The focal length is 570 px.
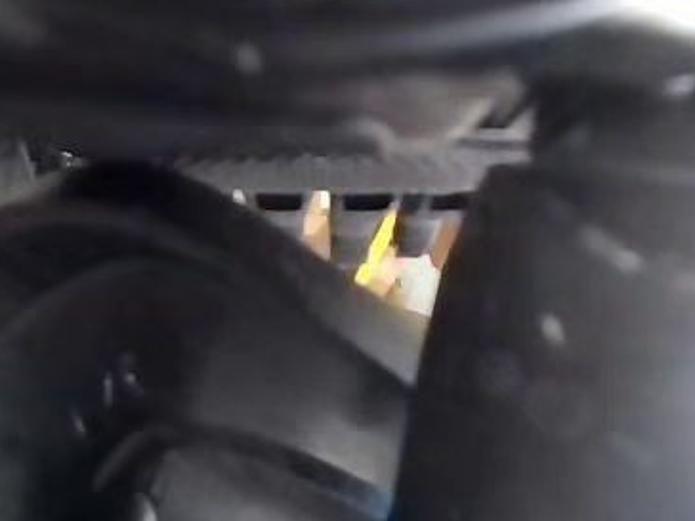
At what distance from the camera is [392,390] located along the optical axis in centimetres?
9.7

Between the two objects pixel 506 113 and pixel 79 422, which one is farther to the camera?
pixel 79 422

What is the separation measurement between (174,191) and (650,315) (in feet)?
0.221

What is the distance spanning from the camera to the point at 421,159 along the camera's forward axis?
6.8cm

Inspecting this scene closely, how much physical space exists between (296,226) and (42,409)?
7.9 cm

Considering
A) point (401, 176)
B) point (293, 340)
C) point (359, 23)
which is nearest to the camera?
point (359, 23)

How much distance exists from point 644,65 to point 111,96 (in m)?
0.047

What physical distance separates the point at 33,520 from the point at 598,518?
0.490ft

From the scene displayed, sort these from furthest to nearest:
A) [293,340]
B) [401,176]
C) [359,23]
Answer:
[293,340], [401,176], [359,23]

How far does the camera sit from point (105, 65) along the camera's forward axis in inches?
2.02

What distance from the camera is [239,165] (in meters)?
0.076

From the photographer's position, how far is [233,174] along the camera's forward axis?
79 millimetres

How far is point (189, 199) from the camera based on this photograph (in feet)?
0.291

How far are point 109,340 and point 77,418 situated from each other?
2.8 cm

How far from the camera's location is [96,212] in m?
0.088

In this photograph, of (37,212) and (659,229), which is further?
(37,212)

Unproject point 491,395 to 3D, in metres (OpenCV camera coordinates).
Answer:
(0.014, 0.013, 0.055)

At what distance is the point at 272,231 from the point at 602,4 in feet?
0.183

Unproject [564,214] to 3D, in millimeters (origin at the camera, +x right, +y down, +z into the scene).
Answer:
(19, -4, 51)

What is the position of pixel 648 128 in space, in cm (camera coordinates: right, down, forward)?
(2.6, -1.1, 5.2)

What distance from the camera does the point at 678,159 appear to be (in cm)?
5.1

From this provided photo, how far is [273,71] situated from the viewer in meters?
0.051

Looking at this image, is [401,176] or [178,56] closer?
[178,56]
